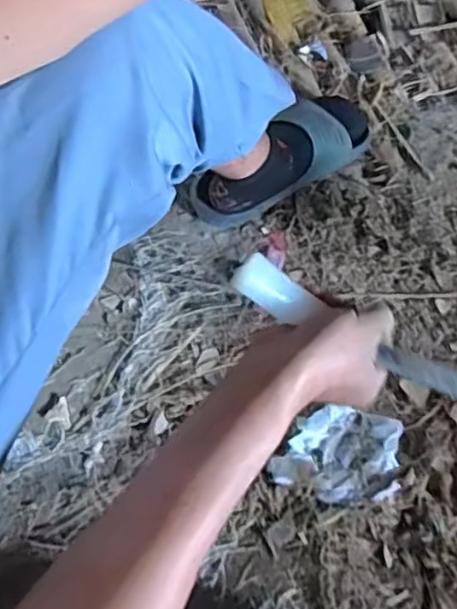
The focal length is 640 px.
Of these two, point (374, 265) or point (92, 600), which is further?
point (374, 265)

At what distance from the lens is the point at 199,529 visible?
0.403 m

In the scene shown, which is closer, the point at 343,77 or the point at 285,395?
the point at 285,395

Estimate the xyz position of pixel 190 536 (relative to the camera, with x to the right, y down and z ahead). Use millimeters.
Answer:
(-23, 133, 399)

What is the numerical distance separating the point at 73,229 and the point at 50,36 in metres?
0.117

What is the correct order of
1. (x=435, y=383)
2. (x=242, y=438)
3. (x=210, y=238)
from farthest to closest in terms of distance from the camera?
1. (x=210, y=238)
2. (x=435, y=383)
3. (x=242, y=438)

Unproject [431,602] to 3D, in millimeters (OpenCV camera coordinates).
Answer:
(217, 312, 744)

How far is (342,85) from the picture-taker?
0.964m

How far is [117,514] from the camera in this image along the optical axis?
0.418 m

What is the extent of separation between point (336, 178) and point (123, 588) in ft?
2.225

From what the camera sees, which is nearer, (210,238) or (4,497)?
(4,497)

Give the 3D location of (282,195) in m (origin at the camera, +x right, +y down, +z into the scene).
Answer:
(0.077, -0.157, 0.904)

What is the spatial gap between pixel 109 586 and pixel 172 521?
1.84 inches

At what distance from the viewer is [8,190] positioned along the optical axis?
0.367 m

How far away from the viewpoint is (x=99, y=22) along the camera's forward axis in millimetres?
322

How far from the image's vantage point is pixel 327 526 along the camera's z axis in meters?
0.758

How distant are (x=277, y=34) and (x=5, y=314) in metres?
0.766

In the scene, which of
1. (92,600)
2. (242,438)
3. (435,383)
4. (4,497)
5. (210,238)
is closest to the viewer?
(92,600)

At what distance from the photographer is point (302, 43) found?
0.981 m

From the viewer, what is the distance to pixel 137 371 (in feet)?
2.626

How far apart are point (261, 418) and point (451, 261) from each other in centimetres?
56.2

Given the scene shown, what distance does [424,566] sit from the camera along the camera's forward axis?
754mm

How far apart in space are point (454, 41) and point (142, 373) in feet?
2.422
